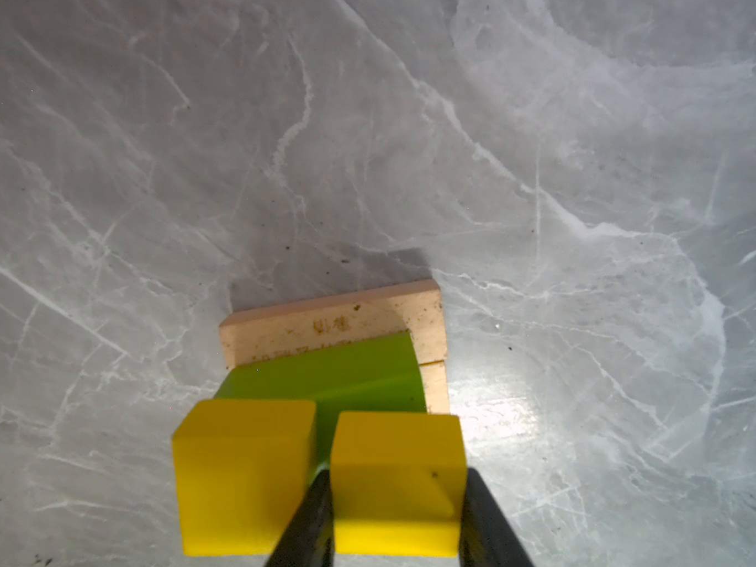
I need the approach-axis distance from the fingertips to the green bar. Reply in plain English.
Around 2.3 cm to go.
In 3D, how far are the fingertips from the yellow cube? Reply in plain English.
approx 3.8 cm
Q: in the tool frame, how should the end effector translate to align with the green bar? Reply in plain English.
1.6 cm left and 1.7 cm up should do it.
